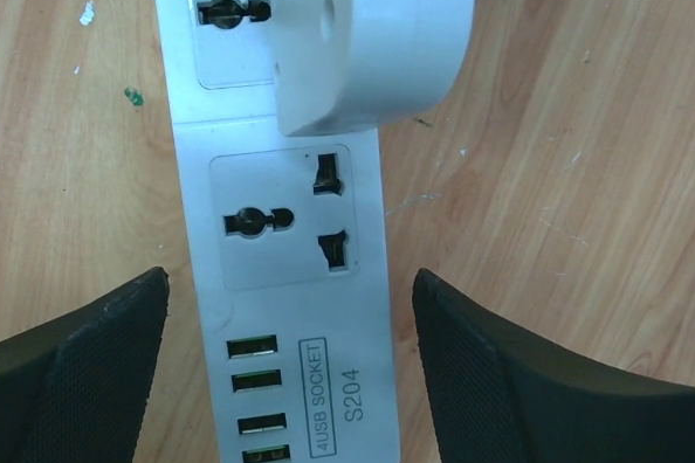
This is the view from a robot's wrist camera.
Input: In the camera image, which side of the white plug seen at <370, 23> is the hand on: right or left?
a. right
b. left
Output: b. left
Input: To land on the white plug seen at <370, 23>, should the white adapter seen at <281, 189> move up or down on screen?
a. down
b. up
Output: b. up
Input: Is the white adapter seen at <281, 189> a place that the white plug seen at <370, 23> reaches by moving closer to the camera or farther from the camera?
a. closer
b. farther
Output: b. farther
